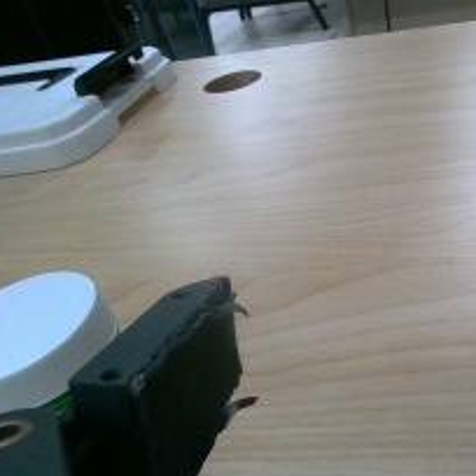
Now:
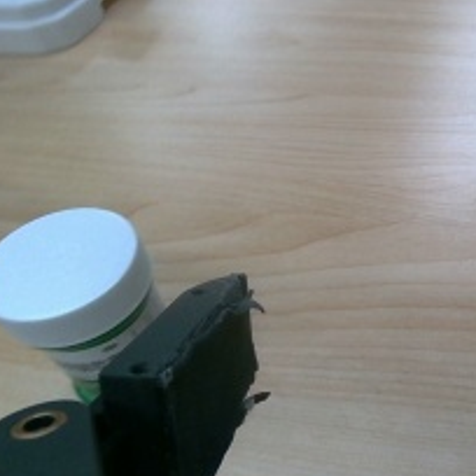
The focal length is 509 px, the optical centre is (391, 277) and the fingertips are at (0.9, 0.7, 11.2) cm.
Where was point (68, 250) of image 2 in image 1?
[29, 312]
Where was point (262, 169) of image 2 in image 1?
[258, 235]
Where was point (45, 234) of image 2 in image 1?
[12, 297]
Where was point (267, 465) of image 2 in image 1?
out of view
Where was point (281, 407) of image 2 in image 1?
[269, 473]
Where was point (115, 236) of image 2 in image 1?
[77, 294]
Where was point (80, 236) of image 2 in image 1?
[43, 298]
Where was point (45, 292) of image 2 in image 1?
[4, 349]
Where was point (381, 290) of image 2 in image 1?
[380, 336]
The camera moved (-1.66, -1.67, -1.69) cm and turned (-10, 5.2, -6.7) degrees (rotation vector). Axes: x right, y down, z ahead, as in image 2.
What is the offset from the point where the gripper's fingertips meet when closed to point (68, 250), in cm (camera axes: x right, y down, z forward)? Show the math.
Match in image 1: (29, 312)
Lens distortion: small
Corrected for the turn = (29, 312) rotated by (10, -5.2, 6.7) degrees = (-47, 173)
Parallax in x = -47 - 68 = -115 px
Pixels from centre = -47 - 391 = -438 px
Depth = (focal length * move right - pixels from centre * move ahead) / parallax = (509 * (-1.66) - (-438) * (-1.69)) / (-115) = (-844.94 - 740.22) / (-115) = -1585.16 / (-115) = 13.8 cm
Right of the camera = (x - centre x) * depth / focal length = (68 - 391) * 13.8 / 509 = -8.8 cm
Down from the camera = (y - centre y) * depth / focal length = (250 - 277) * 13.8 / 509 = -0.7 cm
Offset = (right, down, depth) - fingertips = (-8.8, -0.7, 13.8) - (0.9, 0.7, 11.2) = (-9.7, -1.4, 2.6) cm
Between the fingers? no
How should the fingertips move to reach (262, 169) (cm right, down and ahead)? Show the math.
Match in image 1: (258, 235)
Lens distortion: small
Corrected for the turn = (258, 235) rotated by (10, -5.2, 6.7) degrees = (214, 122)
Parallax in x = 214 - 262 = -48 px
Pixels from centre = 214 - 391 = -177 px
Depth = (focal length * move right - pixels from centre * move ahead) / parallax = (509 * (-1.66) - (-177) * (-1.69)) / (-48) = (-844.94 - 299.13) / (-48) = -1144.07 / (-48) = 23.8 cm
Right of the camera = (x - centre x) * depth / focal length = (262 - 391) * 23.8 / 509 = -6.0 cm
Down from the camera = (y - centre y) * depth / focal length = (169 - 277) * 23.8 / 509 = -5.0 cm
Offset = (right, down, depth) - fingertips = (-6.0, -5.0, 23.8) - (0.9, 0.7, 11.2) = (-6.9, -5.7, 12.6) cm
Between the fingers? no
